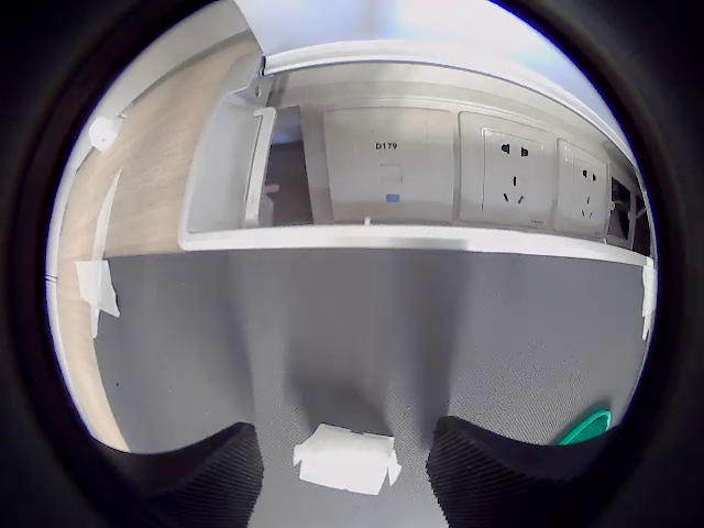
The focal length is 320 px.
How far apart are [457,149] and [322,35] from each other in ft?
0.398

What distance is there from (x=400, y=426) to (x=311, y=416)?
2.8cm

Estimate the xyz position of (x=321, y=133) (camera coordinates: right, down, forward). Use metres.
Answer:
(-0.022, -0.092, 0.187)

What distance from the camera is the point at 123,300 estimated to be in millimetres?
105

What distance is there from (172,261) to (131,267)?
0.116 ft

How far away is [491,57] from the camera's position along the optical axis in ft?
0.299

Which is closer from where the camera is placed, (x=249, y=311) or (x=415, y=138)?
(x=249, y=311)

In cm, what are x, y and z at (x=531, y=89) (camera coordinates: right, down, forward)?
(9.7, -10.1, 10.0)

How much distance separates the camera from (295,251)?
3.67 inches

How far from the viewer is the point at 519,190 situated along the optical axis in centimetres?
18.6

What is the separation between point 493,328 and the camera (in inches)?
3.27

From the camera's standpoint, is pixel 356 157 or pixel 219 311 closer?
pixel 219 311

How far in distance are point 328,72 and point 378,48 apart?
0.066 meters

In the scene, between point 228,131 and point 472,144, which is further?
point 472,144

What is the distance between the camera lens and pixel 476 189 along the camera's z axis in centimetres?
19.2

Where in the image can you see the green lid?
(589, 427)

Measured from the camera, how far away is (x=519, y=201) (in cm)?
19.0

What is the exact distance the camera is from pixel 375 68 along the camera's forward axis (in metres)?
0.154

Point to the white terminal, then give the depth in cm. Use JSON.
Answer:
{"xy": [343, 458], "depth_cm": 6.7}
